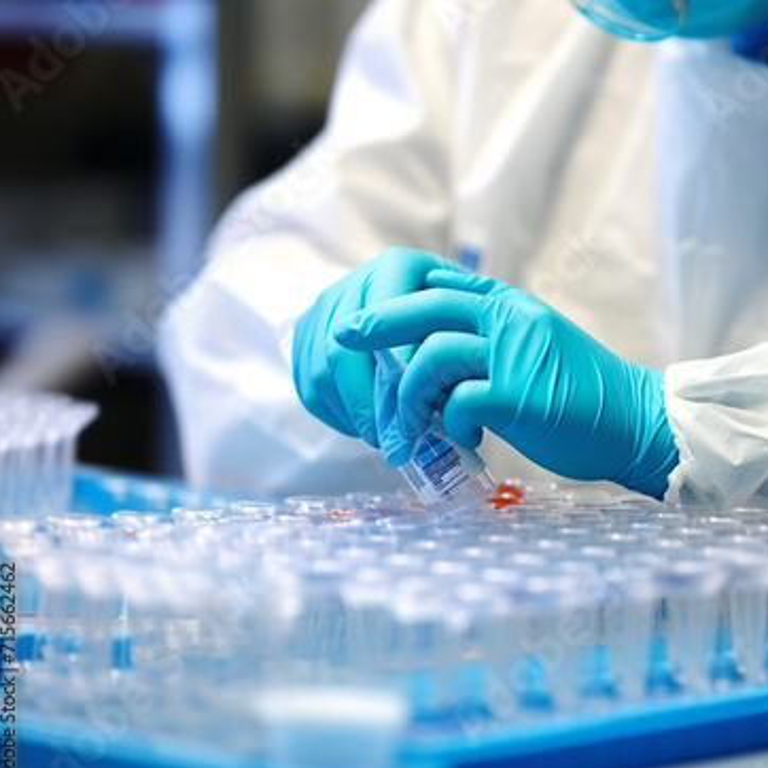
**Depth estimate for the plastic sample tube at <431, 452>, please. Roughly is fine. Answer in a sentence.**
The plastic sample tube at <431, 452> has a depth from the camera of 37 inches.

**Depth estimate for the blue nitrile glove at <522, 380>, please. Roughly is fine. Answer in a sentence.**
The blue nitrile glove at <522, 380> has a depth from the camera of 37 inches.

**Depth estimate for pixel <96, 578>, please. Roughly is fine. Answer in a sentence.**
Pixel <96, 578> has a depth from the camera of 30 inches.

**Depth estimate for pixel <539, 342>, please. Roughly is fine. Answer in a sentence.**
Pixel <539, 342> has a depth from the camera of 37 inches.

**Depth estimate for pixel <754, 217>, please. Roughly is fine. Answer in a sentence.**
Pixel <754, 217> has a depth from the camera of 47 inches.

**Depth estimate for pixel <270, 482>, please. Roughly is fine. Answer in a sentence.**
Pixel <270, 482> has a depth from the camera of 49 inches.

